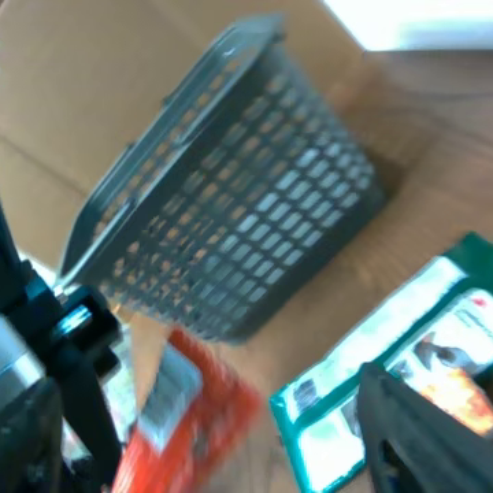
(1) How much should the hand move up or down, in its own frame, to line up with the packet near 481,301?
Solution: Down by 141 mm
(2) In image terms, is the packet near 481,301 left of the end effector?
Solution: No
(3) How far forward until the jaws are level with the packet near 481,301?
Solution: About 271 mm
